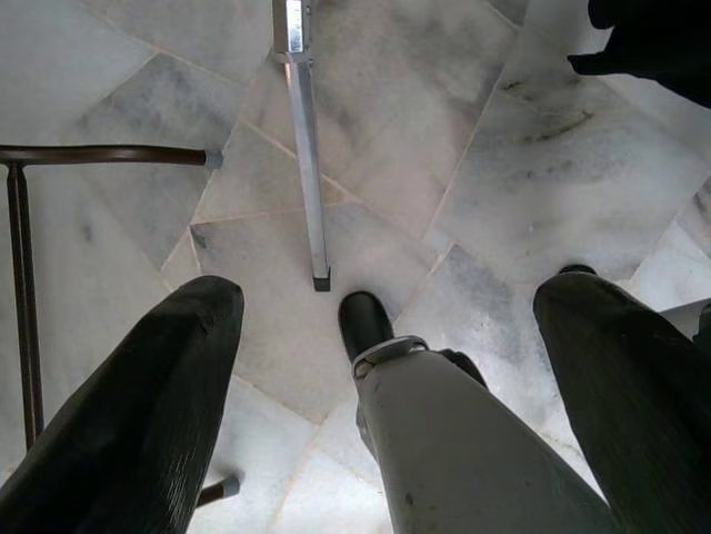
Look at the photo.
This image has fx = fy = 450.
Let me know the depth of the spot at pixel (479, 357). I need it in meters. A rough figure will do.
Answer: 0.63
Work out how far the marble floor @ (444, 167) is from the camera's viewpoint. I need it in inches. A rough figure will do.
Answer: 24
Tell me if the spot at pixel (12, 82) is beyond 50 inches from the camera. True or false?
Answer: false
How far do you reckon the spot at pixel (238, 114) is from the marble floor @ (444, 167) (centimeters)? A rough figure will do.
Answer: 29
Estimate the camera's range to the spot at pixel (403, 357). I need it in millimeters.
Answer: 263
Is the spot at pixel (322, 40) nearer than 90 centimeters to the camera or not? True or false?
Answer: true
